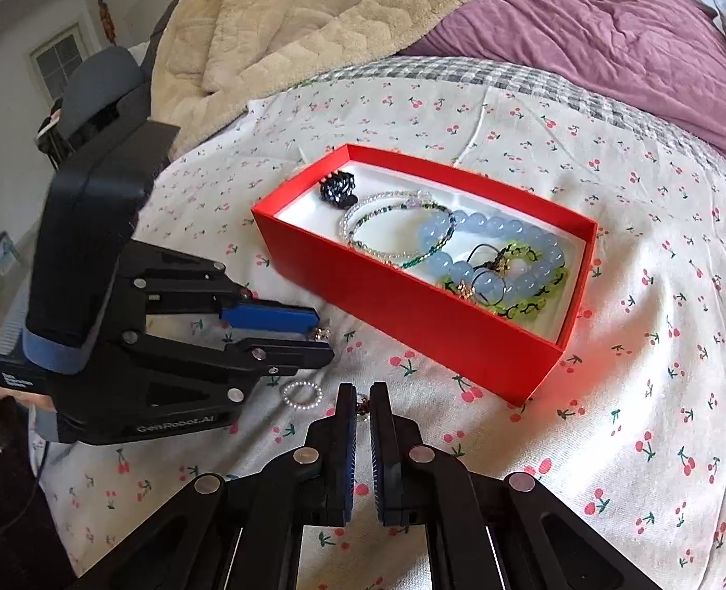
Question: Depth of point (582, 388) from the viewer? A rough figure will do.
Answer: 126mm

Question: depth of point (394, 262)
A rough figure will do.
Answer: 165mm

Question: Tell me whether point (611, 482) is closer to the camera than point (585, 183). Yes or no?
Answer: yes

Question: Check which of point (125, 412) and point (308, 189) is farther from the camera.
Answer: point (308, 189)

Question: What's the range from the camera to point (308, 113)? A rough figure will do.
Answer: 406mm

